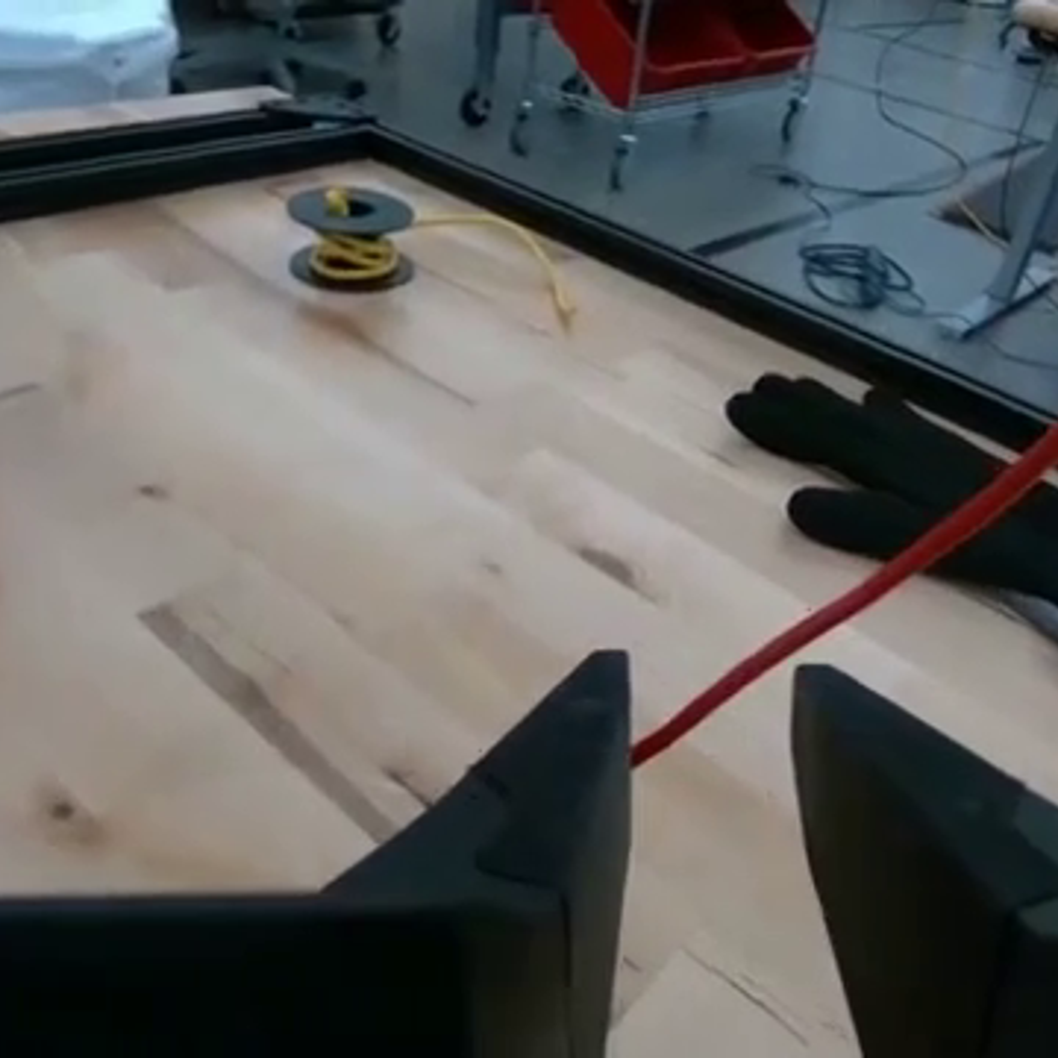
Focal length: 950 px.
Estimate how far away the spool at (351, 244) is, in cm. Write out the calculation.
Real size ≈ 5.8 cm
Opposite edges: (351, 189), (351, 292)
Size in pixels = 292 − 189 = 103 px
Depth = focal length × real size ÷ size in pixels = 950 × 5.8 ÷ 103 = 53.5 cm
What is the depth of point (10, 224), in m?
0.517
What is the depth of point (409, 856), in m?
0.062
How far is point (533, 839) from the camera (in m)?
0.064
